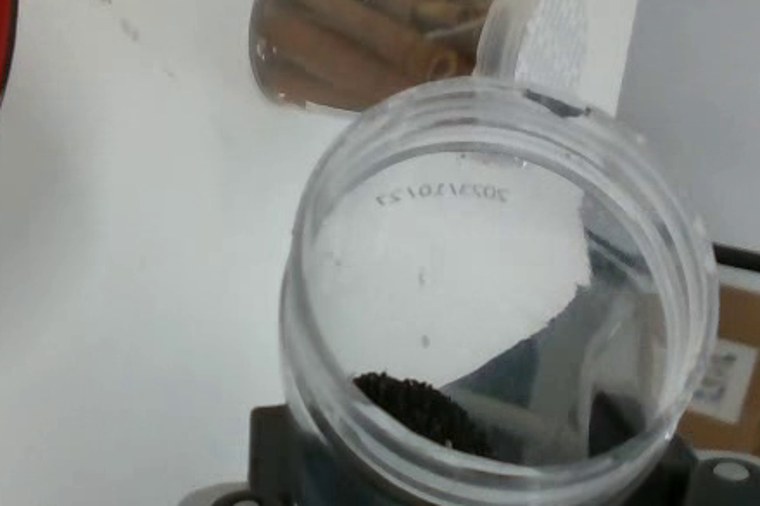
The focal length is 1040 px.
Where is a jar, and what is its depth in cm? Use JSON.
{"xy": [349, 35], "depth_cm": 40.7}
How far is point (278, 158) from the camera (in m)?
0.467
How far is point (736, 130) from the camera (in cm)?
107.7
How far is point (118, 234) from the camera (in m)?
0.394
